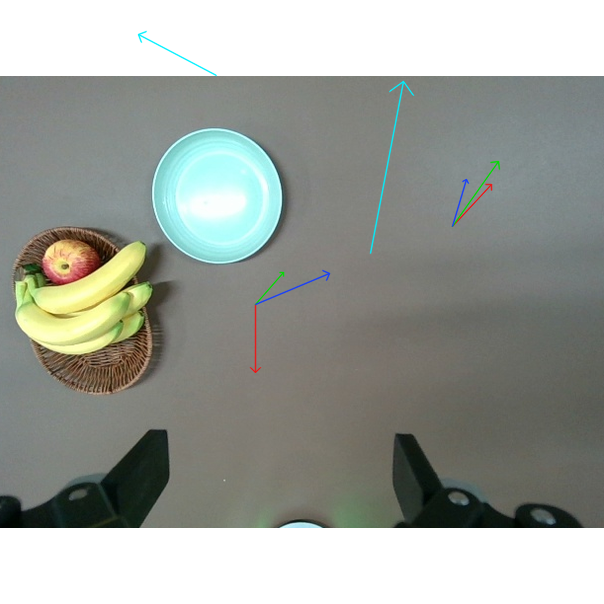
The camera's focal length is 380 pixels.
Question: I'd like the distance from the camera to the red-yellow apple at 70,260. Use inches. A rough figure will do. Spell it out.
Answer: twenty-two inches

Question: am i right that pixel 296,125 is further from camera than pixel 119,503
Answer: yes

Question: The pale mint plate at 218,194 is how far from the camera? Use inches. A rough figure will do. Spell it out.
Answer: twenty-four inches

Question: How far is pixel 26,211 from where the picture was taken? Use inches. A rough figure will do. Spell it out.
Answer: twenty-four inches

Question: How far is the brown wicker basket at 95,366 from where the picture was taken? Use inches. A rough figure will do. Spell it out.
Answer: twenty-six inches

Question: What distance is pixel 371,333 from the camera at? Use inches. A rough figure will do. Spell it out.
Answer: twenty-five inches

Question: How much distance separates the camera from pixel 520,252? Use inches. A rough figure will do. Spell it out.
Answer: twenty-four inches

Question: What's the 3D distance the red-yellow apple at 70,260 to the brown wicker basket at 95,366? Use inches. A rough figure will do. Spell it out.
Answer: eight inches

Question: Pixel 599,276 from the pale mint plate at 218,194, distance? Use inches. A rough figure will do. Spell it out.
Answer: twenty-five inches

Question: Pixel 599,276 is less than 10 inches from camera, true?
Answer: no

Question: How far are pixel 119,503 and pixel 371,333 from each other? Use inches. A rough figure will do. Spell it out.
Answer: twenty-two inches

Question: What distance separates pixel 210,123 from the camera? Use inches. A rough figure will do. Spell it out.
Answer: twenty-three inches

